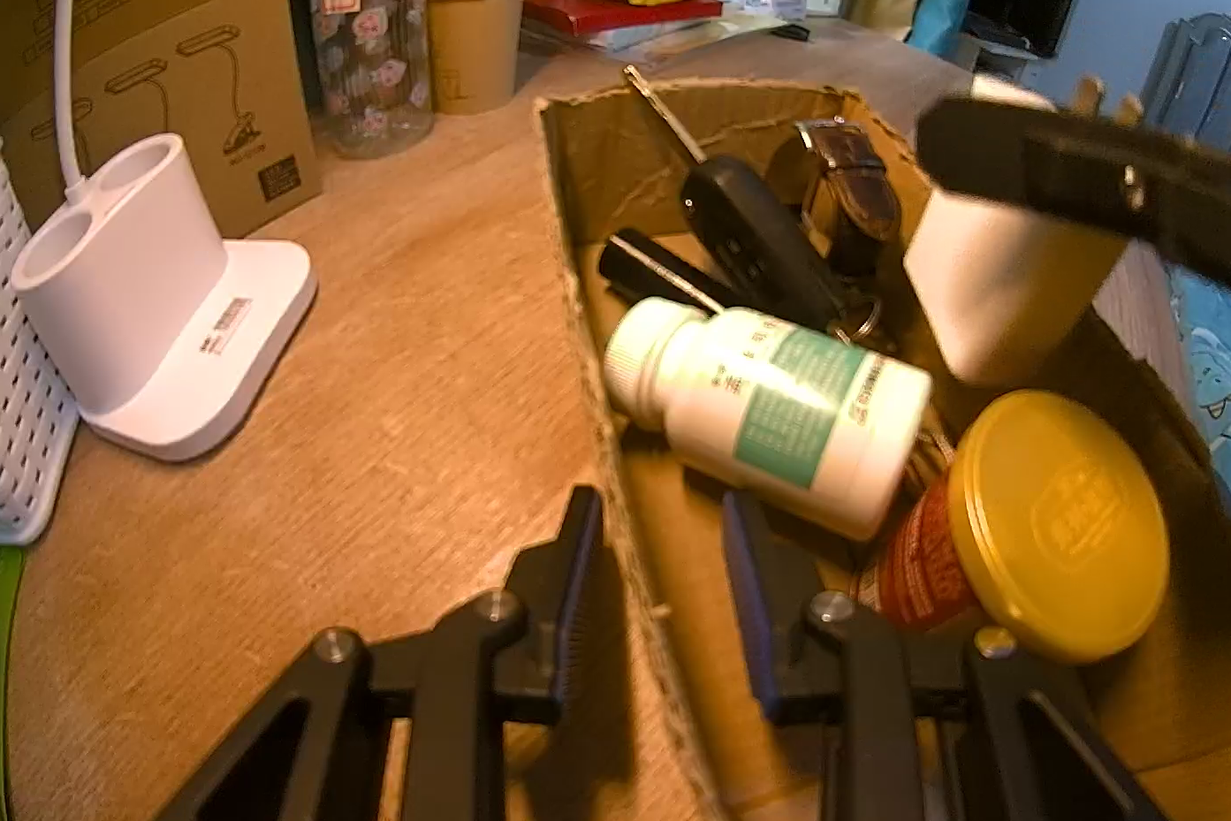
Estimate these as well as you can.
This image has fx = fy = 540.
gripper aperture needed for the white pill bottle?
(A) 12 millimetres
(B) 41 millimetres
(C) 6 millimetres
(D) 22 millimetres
B
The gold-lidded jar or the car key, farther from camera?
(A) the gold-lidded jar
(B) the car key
B
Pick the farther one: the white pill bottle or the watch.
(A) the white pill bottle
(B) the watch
B
